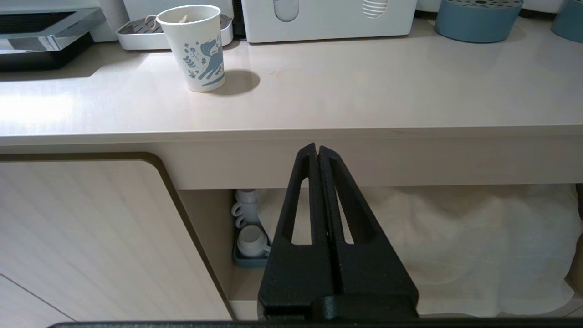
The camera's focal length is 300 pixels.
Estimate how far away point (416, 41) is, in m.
0.51
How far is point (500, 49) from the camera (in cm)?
46.8
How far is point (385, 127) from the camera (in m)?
0.33
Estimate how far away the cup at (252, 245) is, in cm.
71.8
